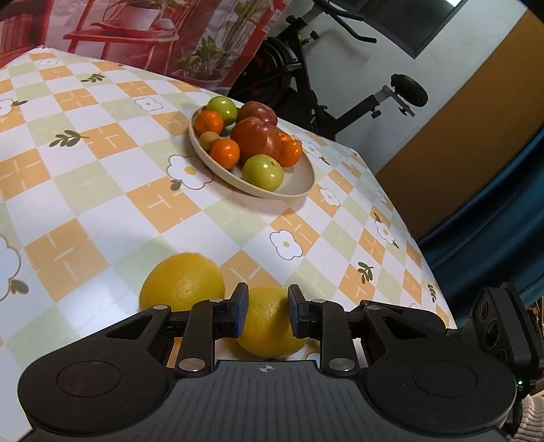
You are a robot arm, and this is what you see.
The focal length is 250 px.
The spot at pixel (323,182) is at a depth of 42.9 centimetres.
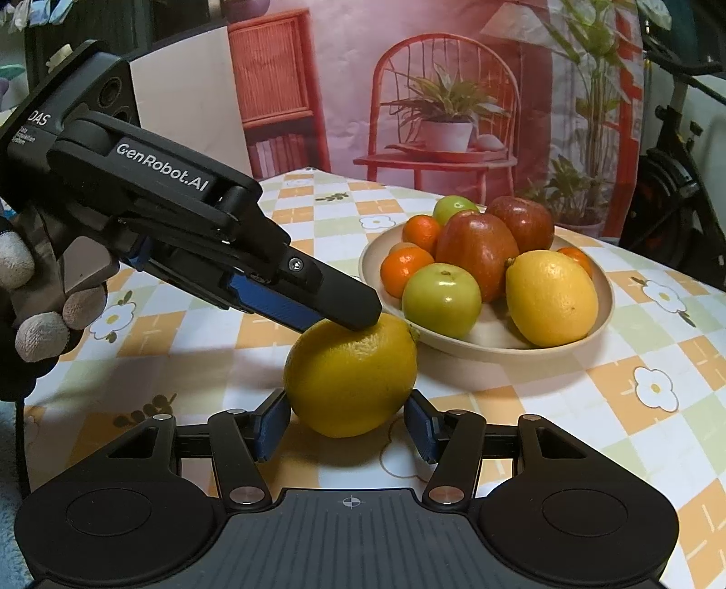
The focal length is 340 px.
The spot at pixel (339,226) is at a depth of 37.0 centimetres.
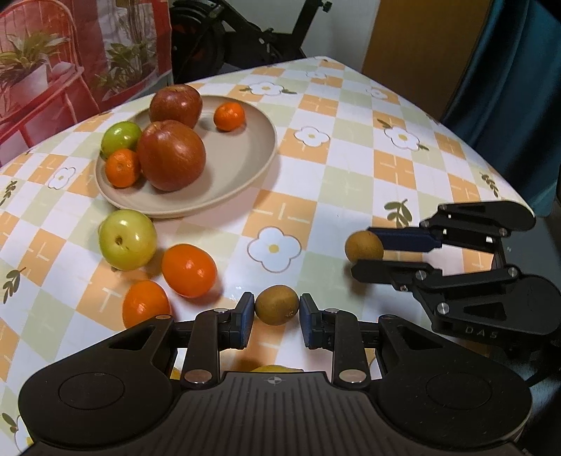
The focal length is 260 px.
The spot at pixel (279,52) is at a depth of 94.5 centimetres.
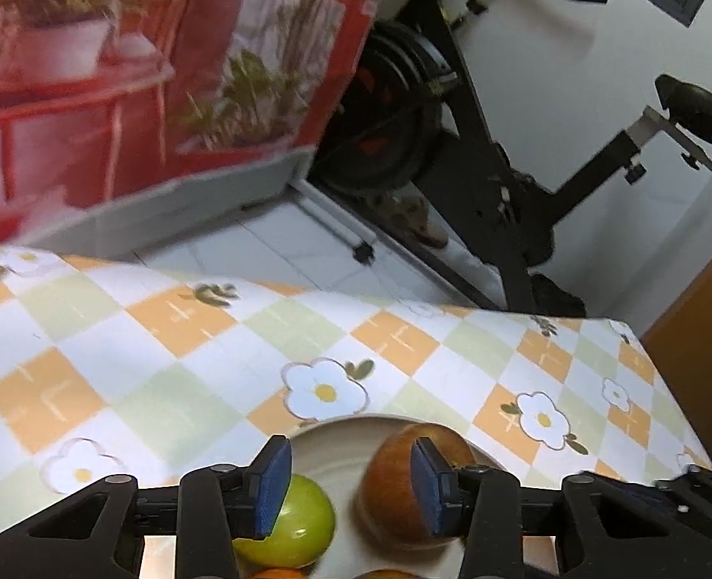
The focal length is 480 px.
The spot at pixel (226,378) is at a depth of 27.9 centimetres.
